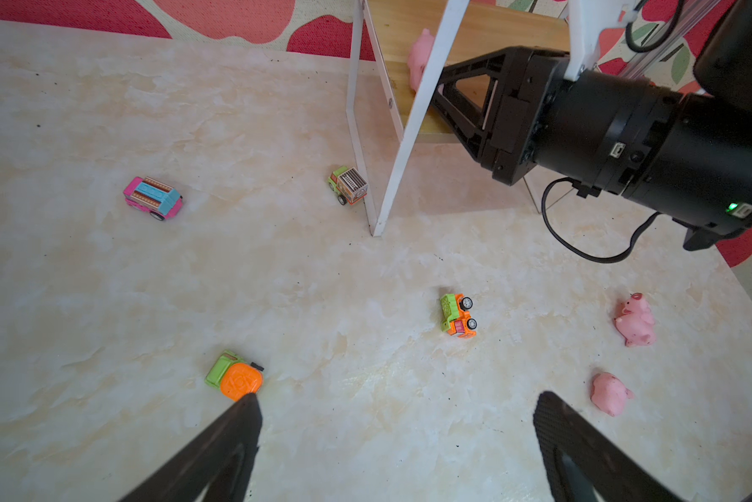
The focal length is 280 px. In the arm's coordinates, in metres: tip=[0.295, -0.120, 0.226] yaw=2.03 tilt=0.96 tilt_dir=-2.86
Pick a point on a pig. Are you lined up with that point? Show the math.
Pig: at (635, 323)
Spot straight below the gripper: (343, 401)
Error right in the picture ≈ 0.387 m
Error up in the picture ≈ 0.083 m
Picture right, in the arm's axes = (cos(yaw), sin(yaw)) = (cos(2.03), sin(2.03)) = (-0.443, 0.896)
Picture up, in the arm's axes = (-sin(yaw), cos(yaw)) = (-0.896, -0.443)
Move = error right × picture right + error up × picture up = 0.387 × (-0.443, 0.896) + 0.083 × (-0.896, -0.443) = (-0.246, 0.310) m
New position = tip + move = (0.295, -0.120) + (-0.246, 0.310) = (0.049, 0.190) m
Distance to move = √((-0.246)² + 0.310²) = 0.396 m
Lined up (within 0.02 m)? 0.396 ≥ 0.02, so no
